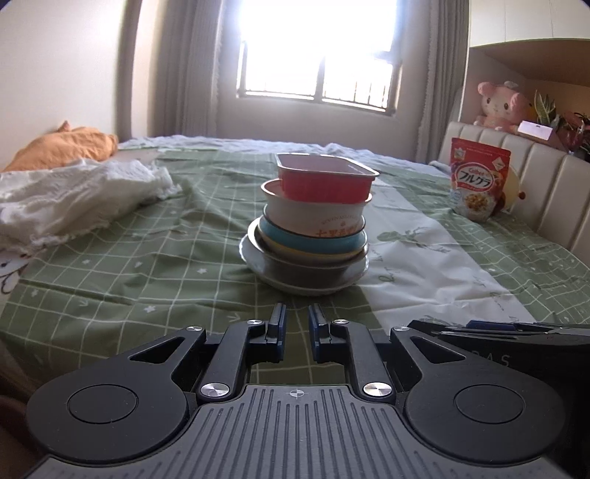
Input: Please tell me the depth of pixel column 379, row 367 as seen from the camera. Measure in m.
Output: 0.070 meters
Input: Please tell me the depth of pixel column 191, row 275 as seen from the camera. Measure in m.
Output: 0.370 meters
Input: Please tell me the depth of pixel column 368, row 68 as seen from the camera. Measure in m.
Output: 2.081 meters
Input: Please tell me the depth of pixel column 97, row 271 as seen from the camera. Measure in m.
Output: 0.335 meters
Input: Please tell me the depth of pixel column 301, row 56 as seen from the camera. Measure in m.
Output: 2.054 meters
